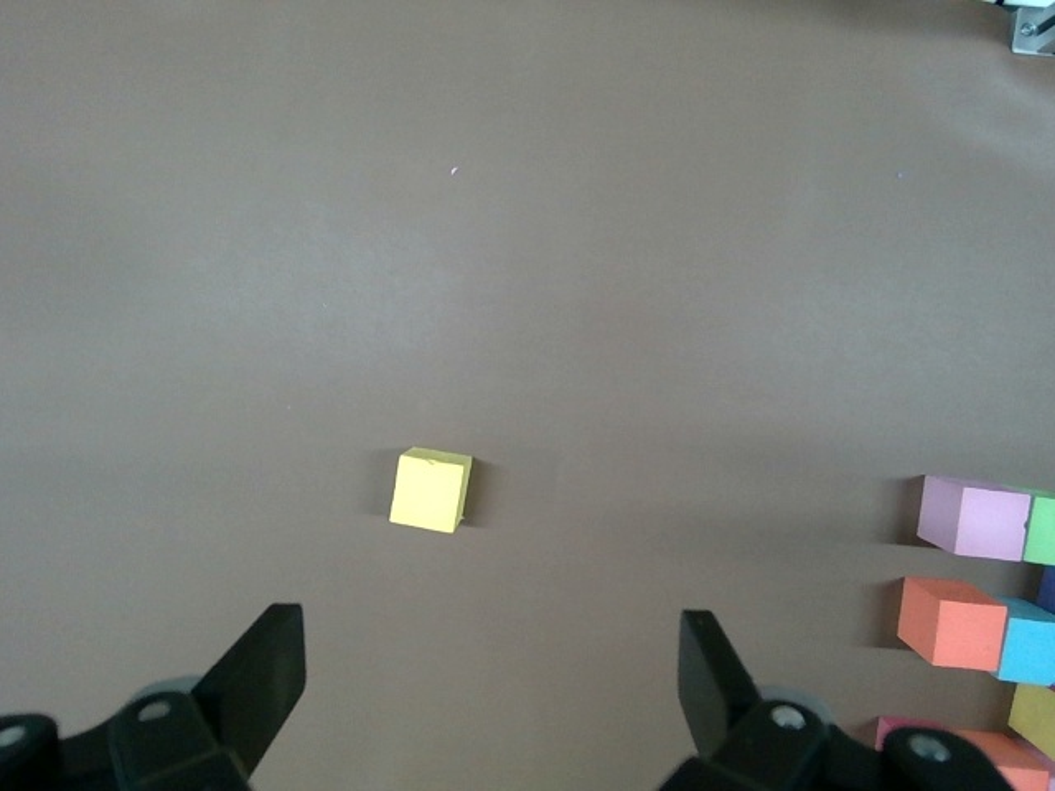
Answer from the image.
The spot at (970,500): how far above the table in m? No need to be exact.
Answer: 0.06m.
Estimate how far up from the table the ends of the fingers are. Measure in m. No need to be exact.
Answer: 0.47m.
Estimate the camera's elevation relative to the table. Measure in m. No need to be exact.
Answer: 0.62m.
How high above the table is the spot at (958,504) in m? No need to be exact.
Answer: 0.06m.
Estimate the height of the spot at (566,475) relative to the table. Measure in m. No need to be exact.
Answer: 0.00m.
